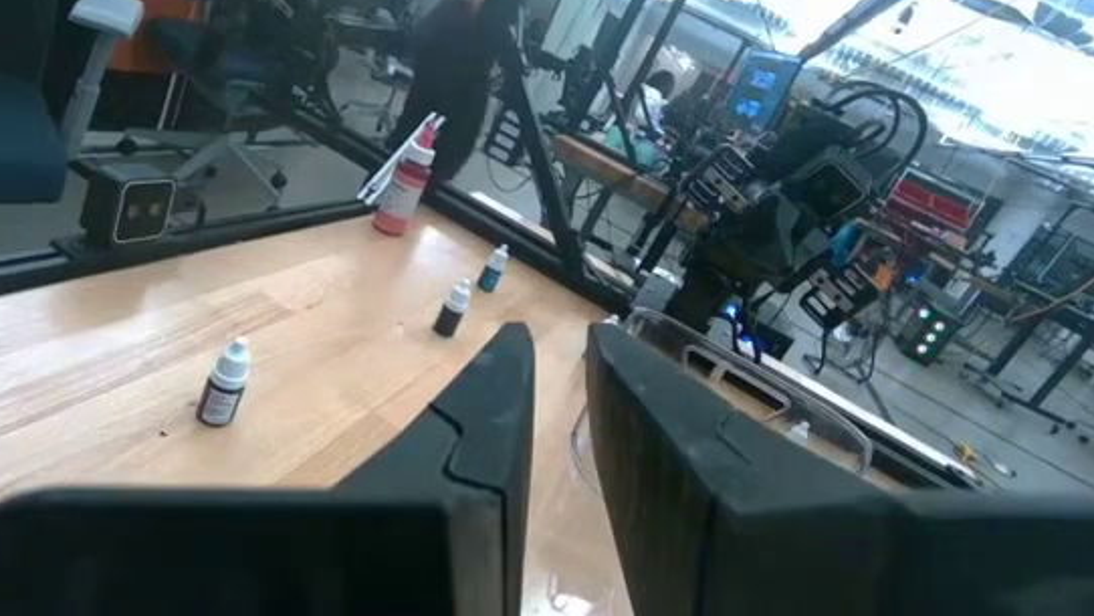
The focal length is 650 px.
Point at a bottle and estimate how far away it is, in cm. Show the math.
Position in the image: (227, 384)
Opposite edges: (209, 425), (245, 337)
Span in pixels = √((245 − 209)² + (425 − 337)²) = 95 px
Physical span ≈ 4.9 cm
Distance = focal length × physical span ÷ span in pixels = 650 × 4.9 ÷ 95 = 33.5 cm
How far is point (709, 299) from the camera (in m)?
0.732
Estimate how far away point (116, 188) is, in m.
0.420
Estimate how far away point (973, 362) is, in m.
4.597
